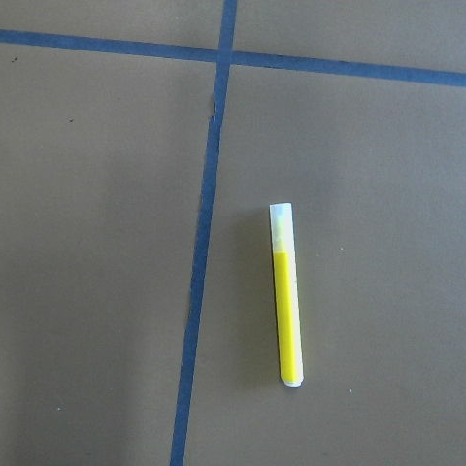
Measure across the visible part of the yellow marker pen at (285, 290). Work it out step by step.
Physical span ~ 13.3 cm
Edge pixels: (280, 204), (292, 386)
Span in pixels = sqrt((292 - 280)**2 + (386 - 204)**2) = 182 px
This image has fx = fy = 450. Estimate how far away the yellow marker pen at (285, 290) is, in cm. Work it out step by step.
Distance from the camera = focal length * physical span / span in pixels = 450 * 13.3 / 182 = 32.9 cm
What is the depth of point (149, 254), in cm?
34.0
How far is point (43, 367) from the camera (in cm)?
34.3
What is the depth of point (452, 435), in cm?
32.8
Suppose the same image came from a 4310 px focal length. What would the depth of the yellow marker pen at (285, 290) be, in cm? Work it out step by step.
Distance from the camera = focal length * physical span / span in pixels = 4310 * 13.3 / 182 = 315.0 cm
